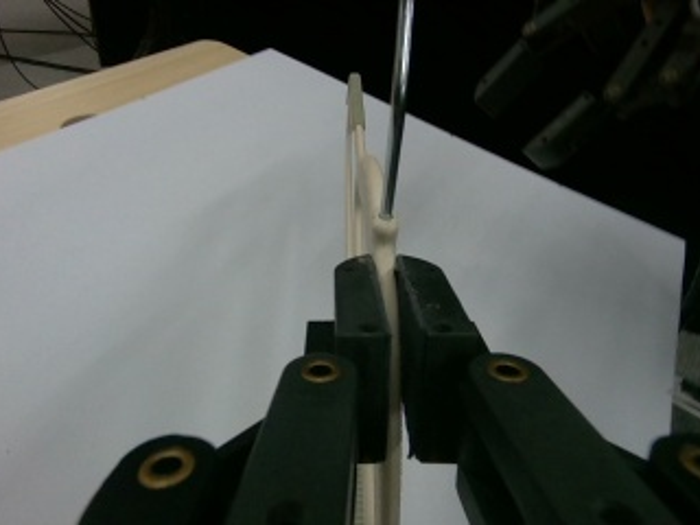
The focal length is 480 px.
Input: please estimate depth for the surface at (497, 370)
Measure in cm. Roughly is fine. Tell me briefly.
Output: The z-distance from the camera to the surface at (497, 370) is 7 cm.
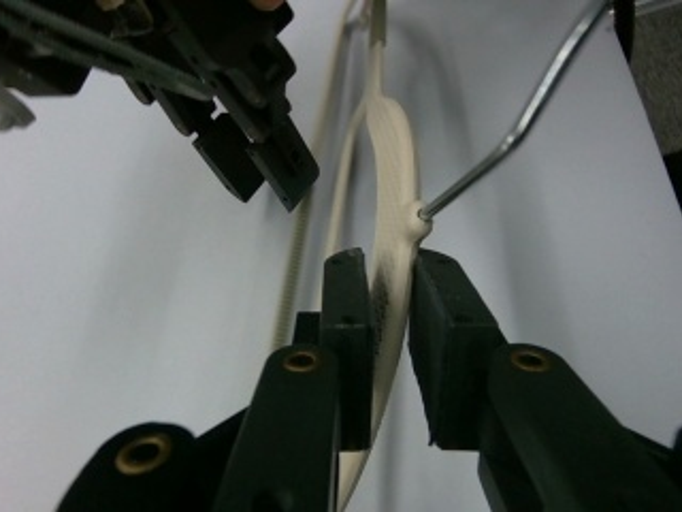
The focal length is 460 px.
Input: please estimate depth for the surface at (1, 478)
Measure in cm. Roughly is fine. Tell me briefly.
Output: The z-distance from the camera to the surface at (1, 478) is 24 cm.
